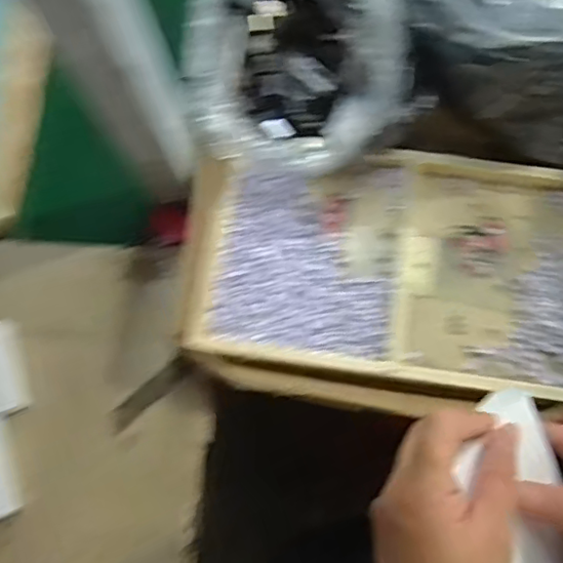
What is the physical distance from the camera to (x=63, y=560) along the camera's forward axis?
1.642 feet

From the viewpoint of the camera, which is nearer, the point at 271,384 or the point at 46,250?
the point at 271,384

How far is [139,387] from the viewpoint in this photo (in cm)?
51.4

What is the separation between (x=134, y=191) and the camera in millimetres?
504

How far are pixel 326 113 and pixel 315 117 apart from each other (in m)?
0.010

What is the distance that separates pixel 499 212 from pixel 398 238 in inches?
3.73

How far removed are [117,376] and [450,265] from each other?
29.7 centimetres

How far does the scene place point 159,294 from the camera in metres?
0.533

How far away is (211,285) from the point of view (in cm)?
50.8

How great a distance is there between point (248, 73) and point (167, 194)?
130 mm

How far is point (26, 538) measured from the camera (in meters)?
0.500

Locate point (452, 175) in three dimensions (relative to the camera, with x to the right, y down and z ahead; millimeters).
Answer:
(152, -94, 522)

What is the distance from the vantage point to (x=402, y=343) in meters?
0.492

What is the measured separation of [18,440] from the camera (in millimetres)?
514

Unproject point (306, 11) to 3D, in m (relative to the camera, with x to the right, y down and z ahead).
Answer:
(0.022, -0.245, 0.527)

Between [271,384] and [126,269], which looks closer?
[271,384]

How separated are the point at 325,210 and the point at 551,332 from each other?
212 millimetres

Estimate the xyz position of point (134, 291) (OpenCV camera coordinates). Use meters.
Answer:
(-0.126, 0.007, 0.537)

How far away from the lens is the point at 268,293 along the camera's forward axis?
503mm

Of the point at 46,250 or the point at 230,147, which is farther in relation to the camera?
the point at 46,250

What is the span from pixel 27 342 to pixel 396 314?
0.311 m
